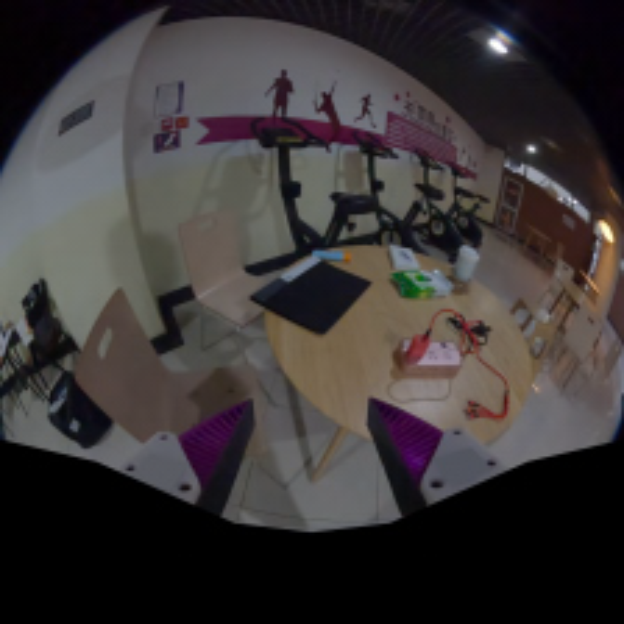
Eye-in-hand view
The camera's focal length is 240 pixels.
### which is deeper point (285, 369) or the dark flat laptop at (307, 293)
The dark flat laptop at (307, 293).

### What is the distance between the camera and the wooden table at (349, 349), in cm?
Roughly 55.5 cm.

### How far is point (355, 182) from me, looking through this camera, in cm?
Roughly 247.7 cm.

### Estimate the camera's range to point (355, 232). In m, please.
Roughly 2.930 m.

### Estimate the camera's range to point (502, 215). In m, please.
Roughly 5.063 m.

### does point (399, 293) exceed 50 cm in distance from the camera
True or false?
True.

